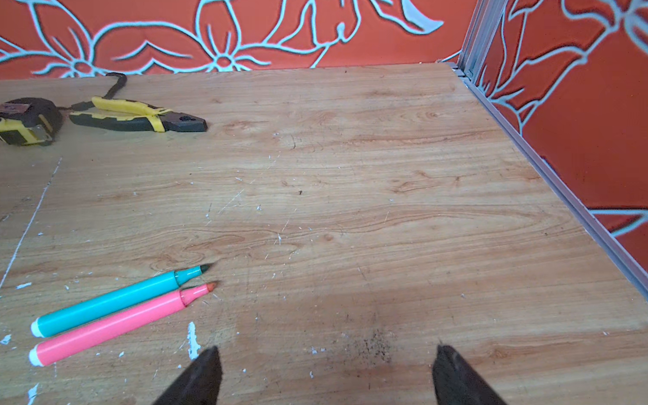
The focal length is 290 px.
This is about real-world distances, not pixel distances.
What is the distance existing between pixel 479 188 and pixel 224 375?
0.300 meters

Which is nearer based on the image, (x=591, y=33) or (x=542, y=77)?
(x=591, y=33)

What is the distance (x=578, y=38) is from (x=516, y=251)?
29.1 cm

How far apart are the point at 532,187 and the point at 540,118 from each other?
0.169 metres

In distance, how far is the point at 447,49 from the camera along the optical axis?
0.543m

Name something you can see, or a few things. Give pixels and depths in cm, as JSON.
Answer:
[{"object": "green pen", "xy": [122, 297], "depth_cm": 23.1}]

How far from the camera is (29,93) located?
17.07 inches

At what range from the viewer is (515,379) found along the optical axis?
0.206 metres

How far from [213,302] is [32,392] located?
0.398 ft

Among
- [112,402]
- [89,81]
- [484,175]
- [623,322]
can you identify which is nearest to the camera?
[112,402]

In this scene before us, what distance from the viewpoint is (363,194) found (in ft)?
1.036

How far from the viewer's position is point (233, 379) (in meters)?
0.205

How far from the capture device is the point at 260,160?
34.9 cm

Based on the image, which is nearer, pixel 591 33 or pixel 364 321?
pixel 364 321

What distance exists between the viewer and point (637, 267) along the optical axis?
31.5cm

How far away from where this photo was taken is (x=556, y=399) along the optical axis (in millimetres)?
198

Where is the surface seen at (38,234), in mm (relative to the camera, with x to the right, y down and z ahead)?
(-272, 29, 279)

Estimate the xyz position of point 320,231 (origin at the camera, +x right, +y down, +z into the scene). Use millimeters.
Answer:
(-4, 27, 285)
